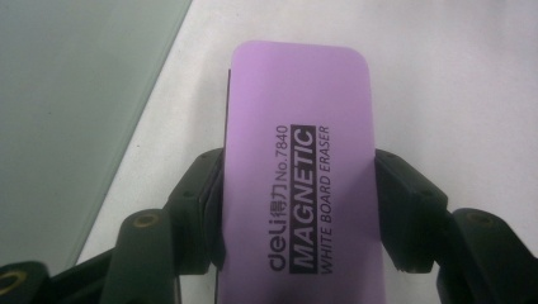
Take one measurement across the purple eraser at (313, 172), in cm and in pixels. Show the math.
Physical size ≈ 4.3 cm
Edges: (225, 172), (373, 172)
Size in pixels = 373 - 225 = 148 px
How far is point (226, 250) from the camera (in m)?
0.071
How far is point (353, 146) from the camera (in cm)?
8.1
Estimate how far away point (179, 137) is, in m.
0.117
